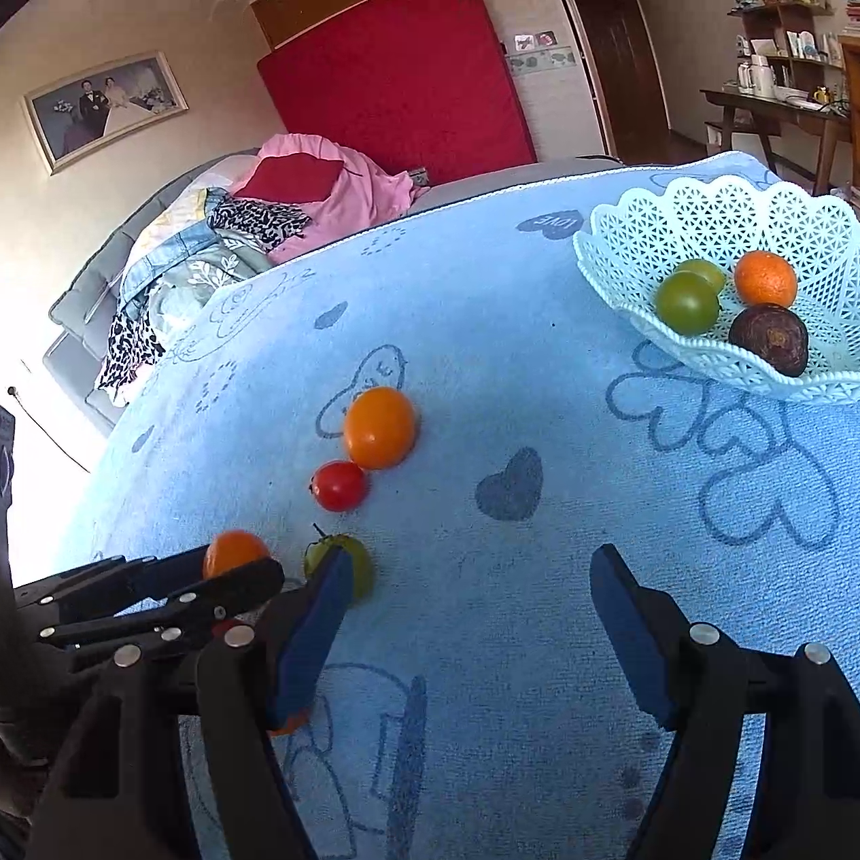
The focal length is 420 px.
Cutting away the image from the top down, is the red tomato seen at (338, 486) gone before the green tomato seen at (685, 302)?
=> No.
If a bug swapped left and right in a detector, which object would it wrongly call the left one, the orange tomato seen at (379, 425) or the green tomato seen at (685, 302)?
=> The green tomato.
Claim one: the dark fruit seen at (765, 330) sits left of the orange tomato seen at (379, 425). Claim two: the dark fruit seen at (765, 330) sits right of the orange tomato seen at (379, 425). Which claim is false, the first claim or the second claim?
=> The first claim.
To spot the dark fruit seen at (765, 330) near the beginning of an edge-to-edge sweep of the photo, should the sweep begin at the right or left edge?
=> Right.
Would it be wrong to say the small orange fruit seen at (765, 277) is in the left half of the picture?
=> Yes.
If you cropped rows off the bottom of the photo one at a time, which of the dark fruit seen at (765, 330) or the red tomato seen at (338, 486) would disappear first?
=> The red tomato.
